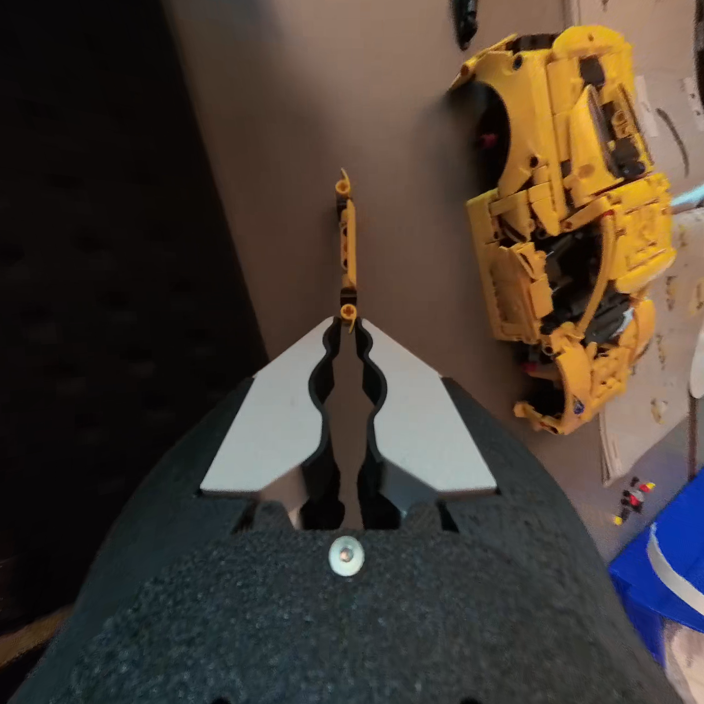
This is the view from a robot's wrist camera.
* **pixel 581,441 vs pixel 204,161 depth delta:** 0.16 meters
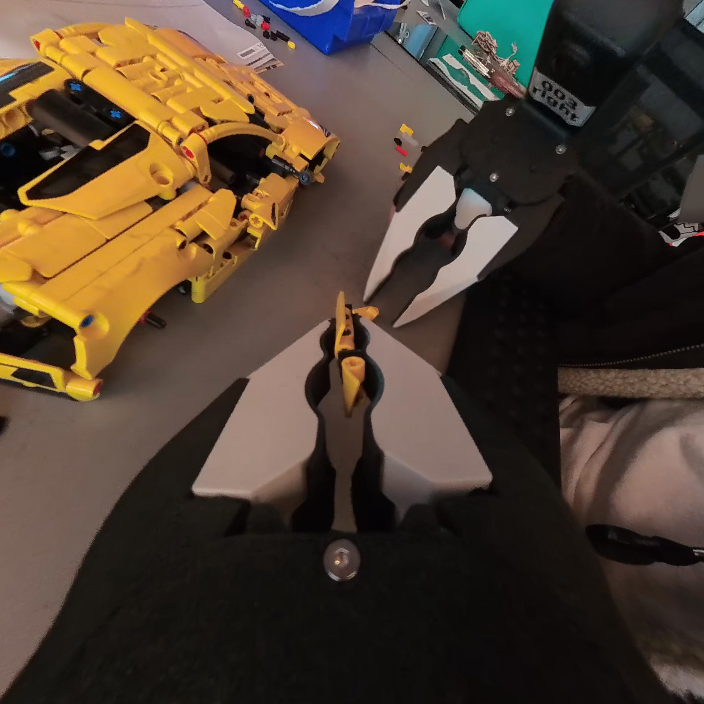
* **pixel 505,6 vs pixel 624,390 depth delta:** 0.66 meters
